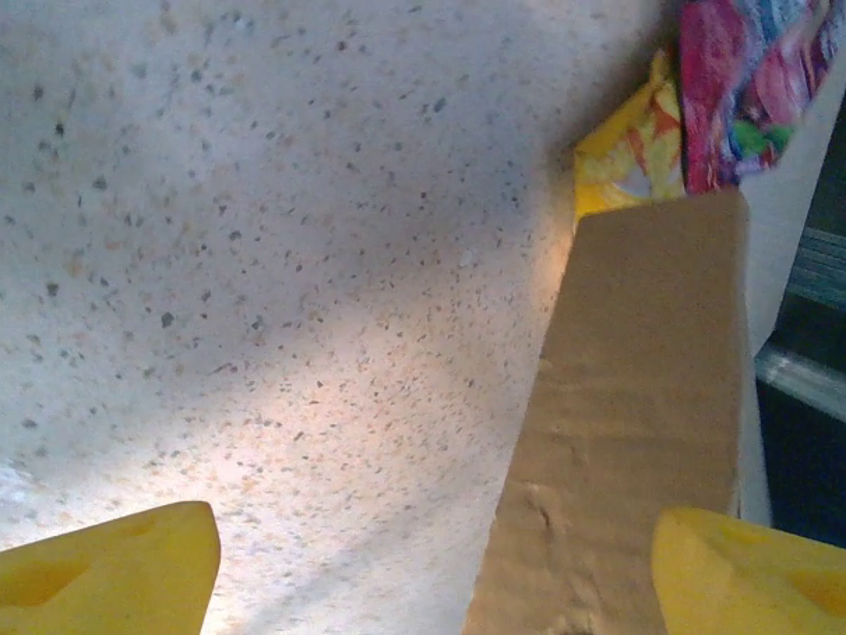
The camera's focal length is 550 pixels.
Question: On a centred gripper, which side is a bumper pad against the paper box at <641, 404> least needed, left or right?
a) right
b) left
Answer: b

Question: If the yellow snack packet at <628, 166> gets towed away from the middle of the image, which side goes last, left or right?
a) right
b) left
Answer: b

